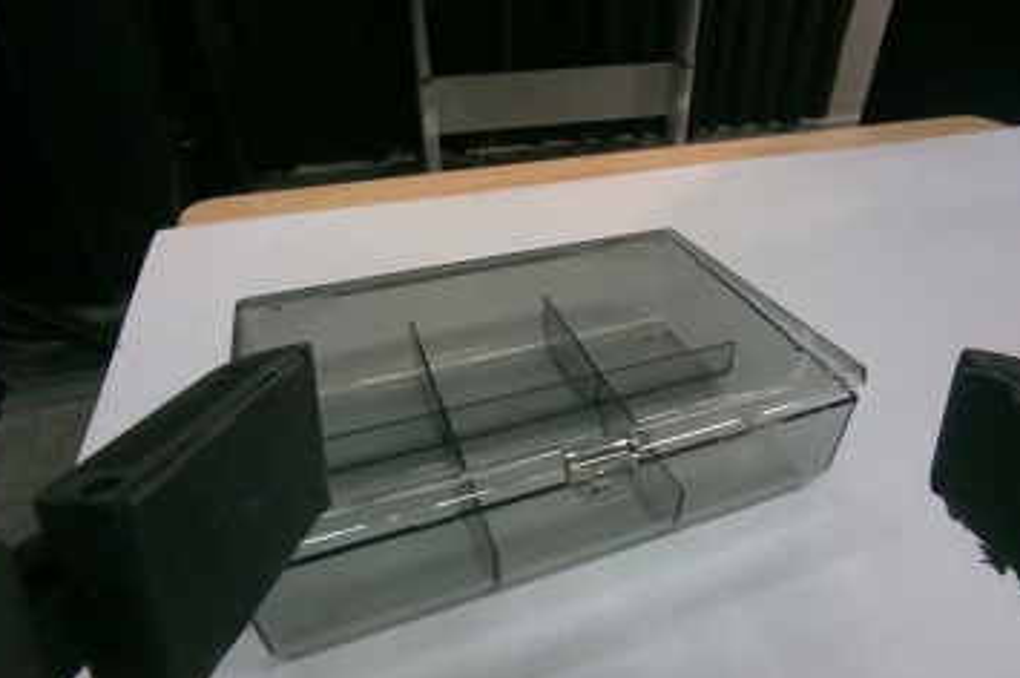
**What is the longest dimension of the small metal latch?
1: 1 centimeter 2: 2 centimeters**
2

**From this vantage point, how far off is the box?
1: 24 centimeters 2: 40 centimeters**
1

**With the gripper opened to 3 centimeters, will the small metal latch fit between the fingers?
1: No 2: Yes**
2

